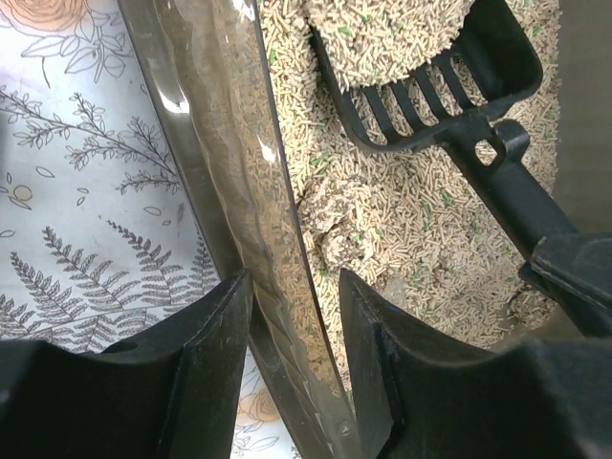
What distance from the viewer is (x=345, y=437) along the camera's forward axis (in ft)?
0.506

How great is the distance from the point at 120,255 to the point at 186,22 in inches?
5.25

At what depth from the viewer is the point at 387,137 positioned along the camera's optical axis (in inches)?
7.59

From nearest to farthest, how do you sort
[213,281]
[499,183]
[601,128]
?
[499,183] < [213,281] < [601,128]

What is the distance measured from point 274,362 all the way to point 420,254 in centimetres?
12.5

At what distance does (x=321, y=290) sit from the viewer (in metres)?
0.216

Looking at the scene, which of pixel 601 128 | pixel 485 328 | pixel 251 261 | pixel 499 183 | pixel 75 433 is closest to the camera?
pixel 75 433

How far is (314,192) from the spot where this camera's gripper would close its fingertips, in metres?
0.065

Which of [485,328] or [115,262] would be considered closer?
[115,262]

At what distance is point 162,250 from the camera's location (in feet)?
0.660

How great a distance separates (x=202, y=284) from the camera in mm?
212

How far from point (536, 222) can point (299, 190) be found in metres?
0.110

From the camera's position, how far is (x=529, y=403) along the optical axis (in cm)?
3.2

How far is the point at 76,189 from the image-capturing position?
18.2 cm

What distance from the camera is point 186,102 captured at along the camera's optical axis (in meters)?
0.113

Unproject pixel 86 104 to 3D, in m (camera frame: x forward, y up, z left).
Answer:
(0.175, 0.061, 0.100)

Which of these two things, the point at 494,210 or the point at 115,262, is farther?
the point at 115,262

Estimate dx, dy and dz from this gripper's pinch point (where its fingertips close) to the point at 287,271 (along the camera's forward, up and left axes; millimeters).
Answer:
(-22, 5, 2)

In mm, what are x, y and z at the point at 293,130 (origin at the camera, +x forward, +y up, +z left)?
(186, 51, 3)

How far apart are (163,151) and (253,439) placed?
0.191m

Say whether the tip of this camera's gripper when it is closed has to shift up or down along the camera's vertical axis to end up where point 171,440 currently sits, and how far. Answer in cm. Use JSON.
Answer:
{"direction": "down", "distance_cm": 1.8}

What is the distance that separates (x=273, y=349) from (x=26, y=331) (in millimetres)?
135

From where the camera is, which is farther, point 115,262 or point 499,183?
point 115,262

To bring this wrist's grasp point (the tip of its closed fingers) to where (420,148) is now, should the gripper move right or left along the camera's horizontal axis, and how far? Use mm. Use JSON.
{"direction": "right", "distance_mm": 61}

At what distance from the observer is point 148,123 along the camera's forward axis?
0.608ft

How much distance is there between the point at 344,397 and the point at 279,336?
0.119ft

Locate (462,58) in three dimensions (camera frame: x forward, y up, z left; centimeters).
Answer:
(20.6, 9.7, -9.1)
